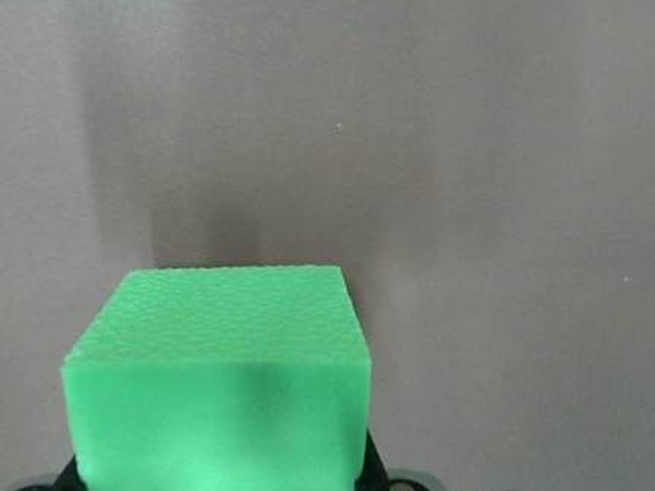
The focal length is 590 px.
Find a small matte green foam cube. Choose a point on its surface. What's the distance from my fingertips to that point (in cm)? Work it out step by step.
Where the fingertips would meet: at (232, 436), depth ≈ 16.4 cm
Small matte green foam cube: at (218, 380), depth ≈ 10.6 cm
Ahead = object depth - fingertip depth = 10.6 - 16.4 = -5.8 cm
Right of the fingertips ≈ 0.1 cm
Down from the fingertips ≈ -3.1 cm
Distance = √(ahead² + right² + down²) = √((-5.8)² + 0.1² + (-3.1)²) = 6.6 cm
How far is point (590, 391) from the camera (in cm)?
19.7
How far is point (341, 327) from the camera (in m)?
0.12
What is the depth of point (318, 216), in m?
0.18
